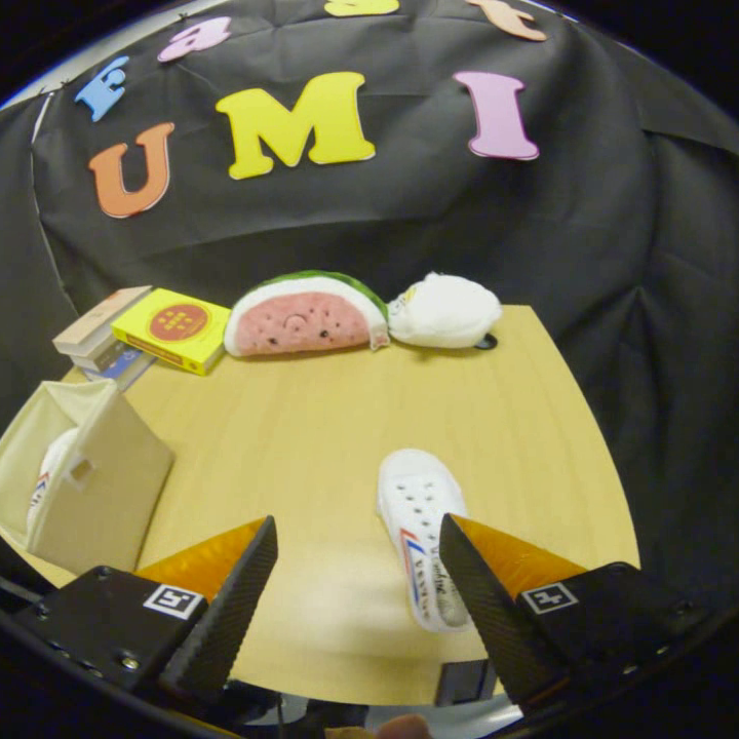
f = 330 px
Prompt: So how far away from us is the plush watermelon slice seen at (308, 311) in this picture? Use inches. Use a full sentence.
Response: Along the camera's viewing axis, the plush watermelon slice seen at (308, 311) is 22in out.

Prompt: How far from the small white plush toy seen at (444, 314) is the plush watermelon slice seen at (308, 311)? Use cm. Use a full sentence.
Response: The real-world distance between the plush watermelon slice seen at (308, 311) and the small white plush toy seen at (444, 314) is approximately 23cm.

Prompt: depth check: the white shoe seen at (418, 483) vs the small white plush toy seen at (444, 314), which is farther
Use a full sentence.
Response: Out of the white shoe seen at (418, 483) and the small white plush toy seen at (444, 314), the one further from the camera is the small white plush toy.

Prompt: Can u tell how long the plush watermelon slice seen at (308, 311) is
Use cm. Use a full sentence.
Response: In the real world, the longest dimension of the plush watermelon slice seen at (308, 311) is about 28cm.

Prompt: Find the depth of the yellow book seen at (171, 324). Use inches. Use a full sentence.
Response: The camera is separated from the yellow book seen at (171, 324) by 24in.

